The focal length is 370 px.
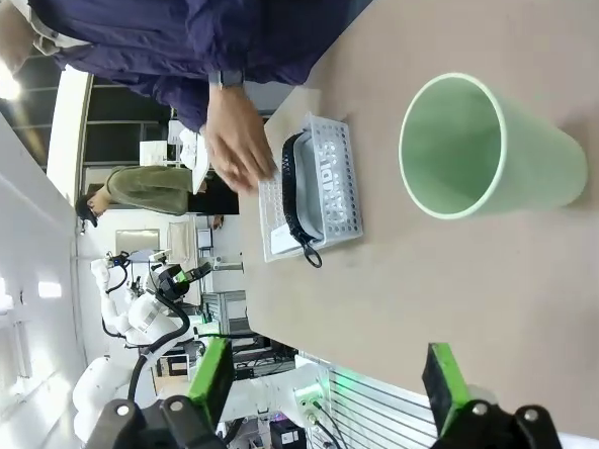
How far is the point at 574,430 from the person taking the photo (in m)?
0.231

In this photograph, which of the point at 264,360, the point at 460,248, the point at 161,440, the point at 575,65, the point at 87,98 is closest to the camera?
the point at 161,440

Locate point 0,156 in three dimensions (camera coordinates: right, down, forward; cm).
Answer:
(-249.6, -59.4, 227.7)

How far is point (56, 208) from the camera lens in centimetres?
383.9

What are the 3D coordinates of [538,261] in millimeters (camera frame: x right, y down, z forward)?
(225, 33, 291)

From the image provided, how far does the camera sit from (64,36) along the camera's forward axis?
568 millimetres

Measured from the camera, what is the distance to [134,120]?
4740 mm

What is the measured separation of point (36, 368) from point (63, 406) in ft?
2.403

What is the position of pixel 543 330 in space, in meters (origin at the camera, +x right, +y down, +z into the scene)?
(0.231, 0.098, 0.281)

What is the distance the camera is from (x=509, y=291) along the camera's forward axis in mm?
322

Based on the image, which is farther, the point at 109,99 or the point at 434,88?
the point at 109,99

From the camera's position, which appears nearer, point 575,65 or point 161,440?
point 161,440

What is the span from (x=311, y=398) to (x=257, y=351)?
1.769 meters

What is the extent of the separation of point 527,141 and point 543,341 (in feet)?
0.716

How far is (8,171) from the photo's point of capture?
2.464 meters

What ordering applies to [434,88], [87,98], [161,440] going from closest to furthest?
[161,440] → [434,88] → [87,98]

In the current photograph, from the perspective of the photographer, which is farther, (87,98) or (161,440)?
(87,98)

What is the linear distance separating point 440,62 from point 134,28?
539mm

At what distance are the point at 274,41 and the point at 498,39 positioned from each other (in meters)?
0.451

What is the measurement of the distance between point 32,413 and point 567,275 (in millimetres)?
3552

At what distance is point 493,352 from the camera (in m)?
0.336

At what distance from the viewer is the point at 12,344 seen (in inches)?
86.25

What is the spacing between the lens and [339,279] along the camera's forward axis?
0.641 m
